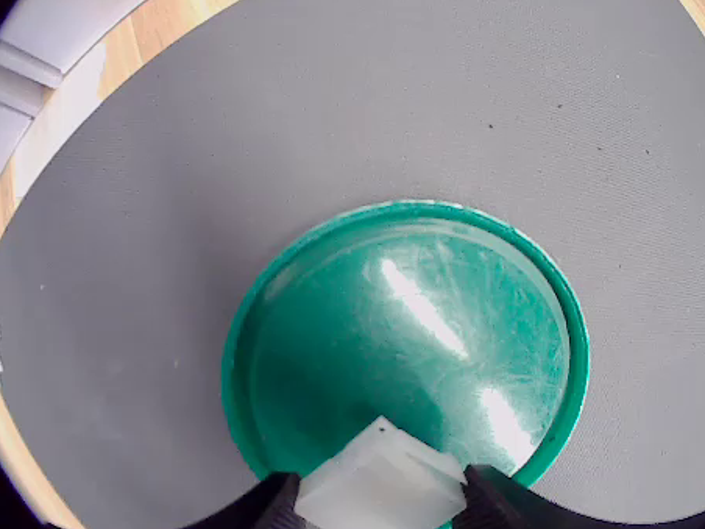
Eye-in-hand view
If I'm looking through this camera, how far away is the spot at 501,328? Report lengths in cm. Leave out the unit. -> 9.3
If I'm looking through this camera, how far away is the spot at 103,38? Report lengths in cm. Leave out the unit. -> 10.2
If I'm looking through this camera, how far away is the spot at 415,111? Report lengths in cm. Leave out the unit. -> 9.7
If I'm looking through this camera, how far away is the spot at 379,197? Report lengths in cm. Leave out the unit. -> 9.8
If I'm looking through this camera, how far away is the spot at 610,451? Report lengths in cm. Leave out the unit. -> 9.5
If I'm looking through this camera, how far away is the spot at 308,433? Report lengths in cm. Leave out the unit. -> 9.5
